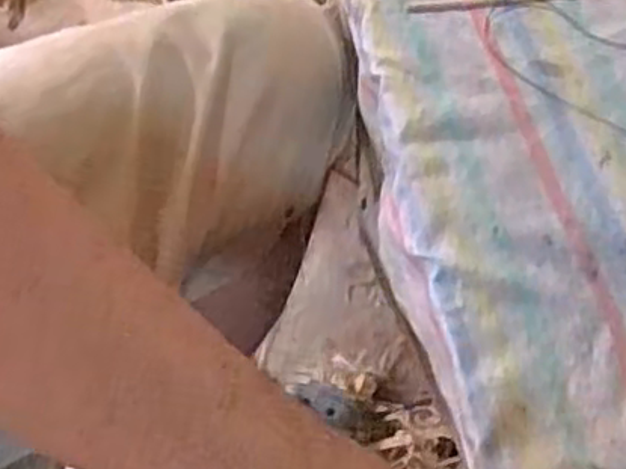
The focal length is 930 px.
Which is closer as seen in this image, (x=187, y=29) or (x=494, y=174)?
(x=494, y=174)

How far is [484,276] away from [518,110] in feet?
0.294

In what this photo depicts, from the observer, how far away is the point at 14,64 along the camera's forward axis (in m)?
0.526

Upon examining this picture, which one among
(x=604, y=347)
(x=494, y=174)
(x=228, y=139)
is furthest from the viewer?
(x=228, y=139)

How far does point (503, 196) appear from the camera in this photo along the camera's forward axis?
0.422m

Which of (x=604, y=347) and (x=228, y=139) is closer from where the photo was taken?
(x=604, y=347)

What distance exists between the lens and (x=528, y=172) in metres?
0.425

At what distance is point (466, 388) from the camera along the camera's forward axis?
38.5cm

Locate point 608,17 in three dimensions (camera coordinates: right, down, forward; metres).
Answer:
(0.153, -0.113, 0.460)

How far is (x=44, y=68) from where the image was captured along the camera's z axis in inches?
20.58

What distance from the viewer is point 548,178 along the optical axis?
0.422 metres

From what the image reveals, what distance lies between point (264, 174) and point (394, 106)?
9.9 centimetres

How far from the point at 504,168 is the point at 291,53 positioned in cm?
18.2

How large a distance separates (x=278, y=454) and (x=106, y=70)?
29.9cm

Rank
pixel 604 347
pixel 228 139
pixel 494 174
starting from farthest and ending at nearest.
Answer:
pixel 228 139 → pixel 494 174 → pixel 604 347

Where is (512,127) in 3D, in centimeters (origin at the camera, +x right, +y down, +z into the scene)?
(9.6, -5.2, 43.5)

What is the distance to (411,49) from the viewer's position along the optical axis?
1.509 ft

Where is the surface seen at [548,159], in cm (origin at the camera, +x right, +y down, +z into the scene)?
(11.2, -3.6, 42.7)

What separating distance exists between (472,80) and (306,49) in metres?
0.145

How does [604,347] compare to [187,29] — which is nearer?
[604,347]

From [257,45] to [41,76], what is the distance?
0.116 meters

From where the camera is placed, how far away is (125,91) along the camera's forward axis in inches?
20.18

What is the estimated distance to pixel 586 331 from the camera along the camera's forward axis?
0.391 metres
